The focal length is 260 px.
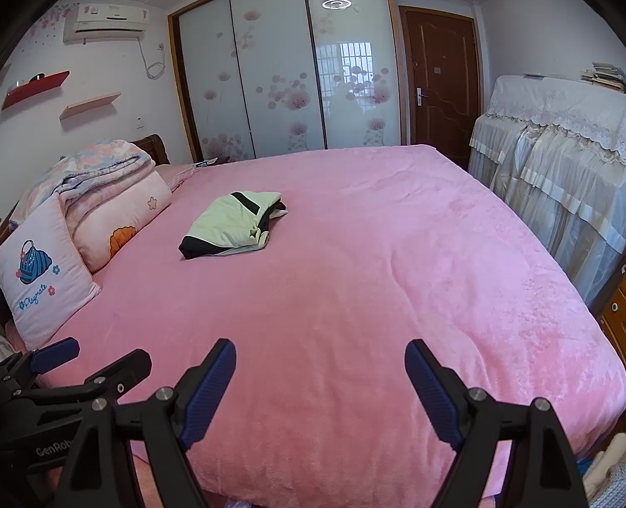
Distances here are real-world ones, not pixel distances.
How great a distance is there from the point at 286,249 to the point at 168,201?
904 mm

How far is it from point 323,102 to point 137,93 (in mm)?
1661

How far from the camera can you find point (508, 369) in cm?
27.1

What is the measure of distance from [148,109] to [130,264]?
181.7 centimetres

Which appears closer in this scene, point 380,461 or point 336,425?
point 380,461

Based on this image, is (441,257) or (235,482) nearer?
(235,482)

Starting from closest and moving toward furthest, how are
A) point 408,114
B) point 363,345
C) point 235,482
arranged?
1. point 235,482
2. point 363,345
3. point 408,114

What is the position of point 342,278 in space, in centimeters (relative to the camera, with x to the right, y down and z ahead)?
(5.8, 4.9, 50.2)

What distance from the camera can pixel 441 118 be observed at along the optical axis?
2325mm

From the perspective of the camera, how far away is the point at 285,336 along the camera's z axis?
400 mm

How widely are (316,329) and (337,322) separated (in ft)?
0.120

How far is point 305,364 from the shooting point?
1.144 ft

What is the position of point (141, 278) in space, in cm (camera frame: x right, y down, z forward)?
(-50.5, 6.2, 62.3)

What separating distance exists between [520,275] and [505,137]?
52.40 inches

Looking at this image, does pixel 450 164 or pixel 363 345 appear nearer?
pixel 363 345

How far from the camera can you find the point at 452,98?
7.066 ft

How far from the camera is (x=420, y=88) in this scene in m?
2.181

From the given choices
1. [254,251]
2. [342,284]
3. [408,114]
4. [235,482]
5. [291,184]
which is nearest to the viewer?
[235,482]

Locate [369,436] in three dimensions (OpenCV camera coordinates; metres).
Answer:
(0.069, 0.222, 0.248)

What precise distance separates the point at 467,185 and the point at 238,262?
86.6 centimetres

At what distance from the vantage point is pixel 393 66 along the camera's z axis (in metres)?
1.699

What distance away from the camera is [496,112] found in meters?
1.275

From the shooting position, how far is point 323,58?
1745 mm
